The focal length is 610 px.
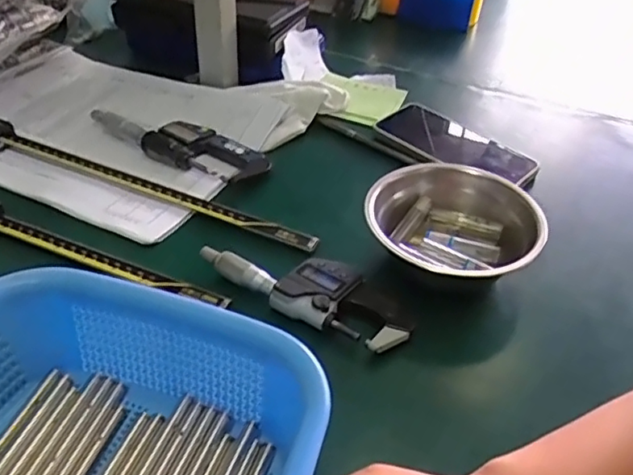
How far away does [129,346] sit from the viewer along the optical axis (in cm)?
35.0

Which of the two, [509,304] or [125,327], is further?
[509,304]

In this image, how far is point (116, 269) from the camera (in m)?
0.44

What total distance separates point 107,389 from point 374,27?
61.7 cm

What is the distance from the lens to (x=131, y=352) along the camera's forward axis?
35.2 centimetres

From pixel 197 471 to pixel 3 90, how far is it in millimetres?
461

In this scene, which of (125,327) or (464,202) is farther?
(464,202)

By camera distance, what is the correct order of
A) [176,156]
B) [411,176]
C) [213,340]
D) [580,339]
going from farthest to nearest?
[176,156], [411,176], [580,339], [213,340]

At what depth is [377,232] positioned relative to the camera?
414mm

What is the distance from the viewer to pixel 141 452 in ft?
1.07

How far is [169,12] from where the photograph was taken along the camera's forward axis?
60.5 centimetres

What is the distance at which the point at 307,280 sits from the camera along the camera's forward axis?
16.26 inches

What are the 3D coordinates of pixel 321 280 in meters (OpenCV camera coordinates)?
(0.003, 0.029, 0.415)

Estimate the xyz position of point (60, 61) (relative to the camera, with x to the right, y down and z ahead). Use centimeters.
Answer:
(-27.1, -18.5, 65.9)

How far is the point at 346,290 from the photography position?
41.3 centimetres

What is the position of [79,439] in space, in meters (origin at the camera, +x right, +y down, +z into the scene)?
(-0.128, 0.109, 0.328)

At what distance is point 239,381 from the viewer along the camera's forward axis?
33.2 centimetres

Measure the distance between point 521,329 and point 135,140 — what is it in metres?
0.36

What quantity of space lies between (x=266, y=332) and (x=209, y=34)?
375 millimetres

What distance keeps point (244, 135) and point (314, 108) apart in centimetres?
7.8

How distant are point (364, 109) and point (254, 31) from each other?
13.3 cm

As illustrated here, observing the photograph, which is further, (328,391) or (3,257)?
(3,257)

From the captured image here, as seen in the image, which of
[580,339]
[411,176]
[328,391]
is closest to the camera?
[328,391]
